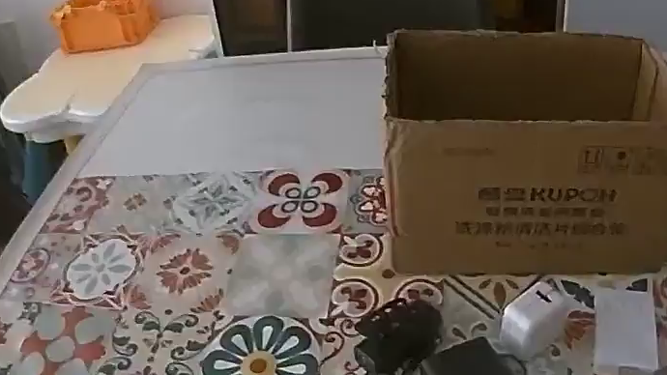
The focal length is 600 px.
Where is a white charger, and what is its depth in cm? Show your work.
Position in the image: (535, 320)
Edge pixels: (506, 348), (563, 291)
Apparent span = √((563 − 506)² + (348 − 291)²) = 81 px
True span ≈ 5.8 cm
Depth = focal length × true span / apparent span = 600 × 5.8 / 81 = 43.0 cm
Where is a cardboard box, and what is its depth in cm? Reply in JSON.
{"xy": [535, 155], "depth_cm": 39.8}
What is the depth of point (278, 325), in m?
0.47
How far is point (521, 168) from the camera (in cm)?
40.6
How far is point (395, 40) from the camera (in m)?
0.50
